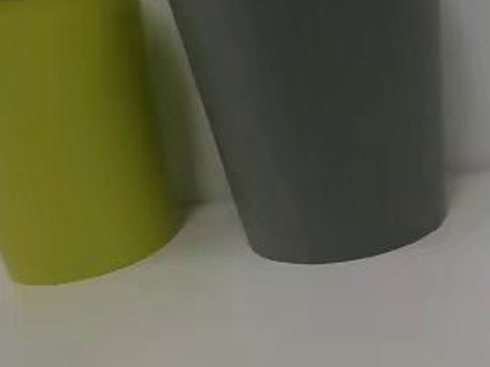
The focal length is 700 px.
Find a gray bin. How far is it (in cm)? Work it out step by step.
Location: (316, 70)
Opposite edges: (206, 110), (438, 59)
Apparent size = sqrt((438 - 206)^2 + (110 - 59)^2) = 238 px
Real size: about 16.2 cm
Distance = focal length * real size / apparent size = 700 * 16.2 / 238 = 47.6 cm
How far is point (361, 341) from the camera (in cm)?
38.2
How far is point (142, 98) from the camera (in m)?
0.568
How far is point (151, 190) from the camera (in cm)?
58.9
